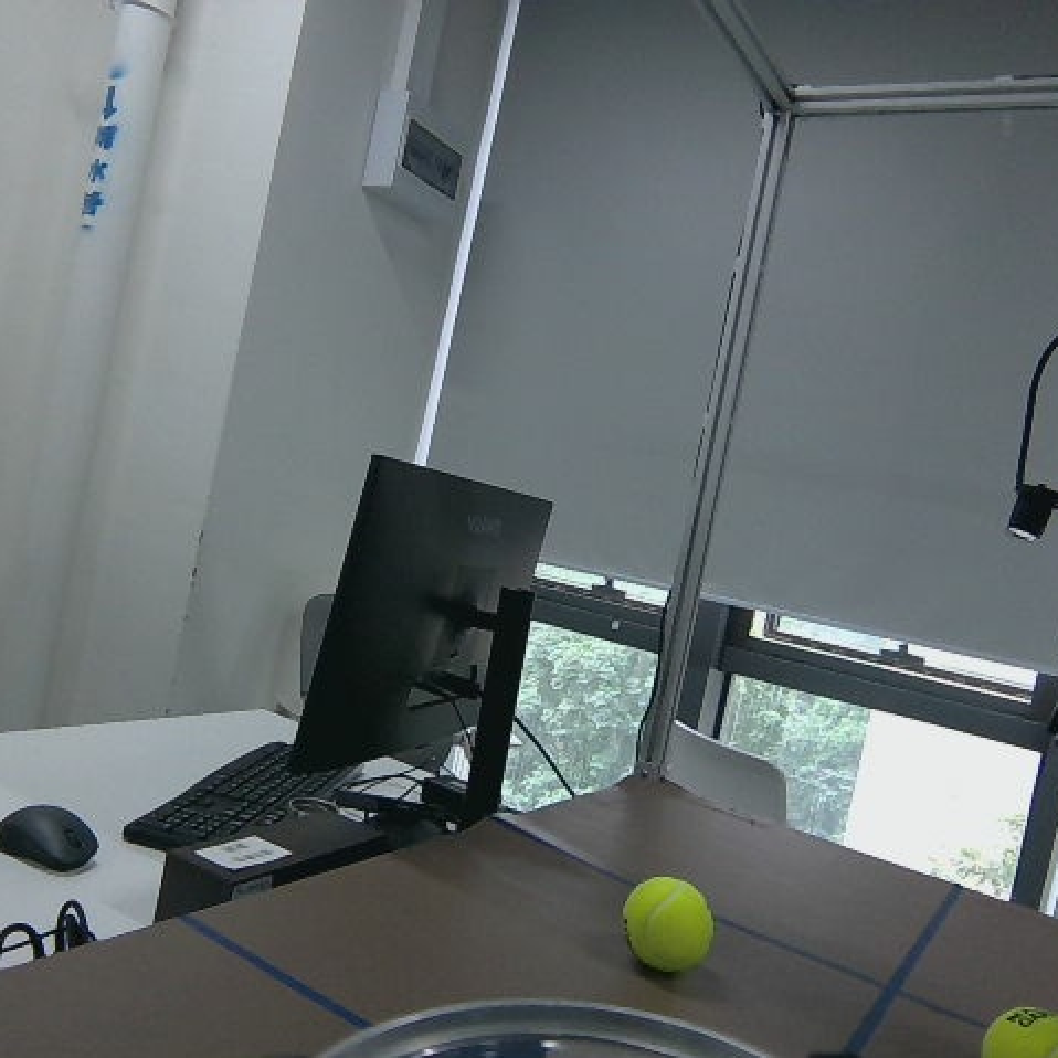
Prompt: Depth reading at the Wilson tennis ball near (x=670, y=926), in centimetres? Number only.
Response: 75.7

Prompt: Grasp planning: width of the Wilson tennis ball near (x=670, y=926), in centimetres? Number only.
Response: 6.5

